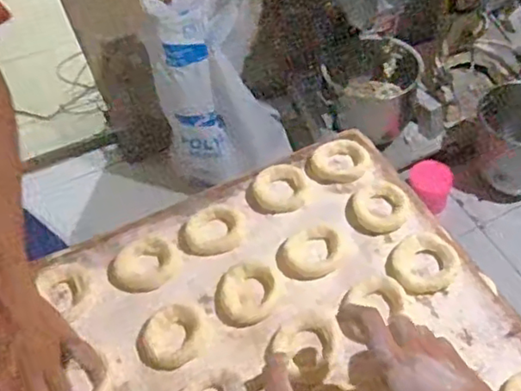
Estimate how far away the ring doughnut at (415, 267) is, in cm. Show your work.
Opposite edges: (386, 263), (460, 263)
Actual span ≈ 7.2 cm
Span in the image = 460 − 386 = 74 px
Focal length ≈ 600 px
Depth = focal length × actual span / span in the image = 600 × 7.2 / 74 = 58.4 cm
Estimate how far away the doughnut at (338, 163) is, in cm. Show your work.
Opposite edges: (306, 162), (371, 162)
Actual span ≈ 7.3 cm
Span in the image = 371 − 306 = 65 px
Depth = focal length × actual span / span in the image = 600 × 7.3 / 65 = 67.4 cm
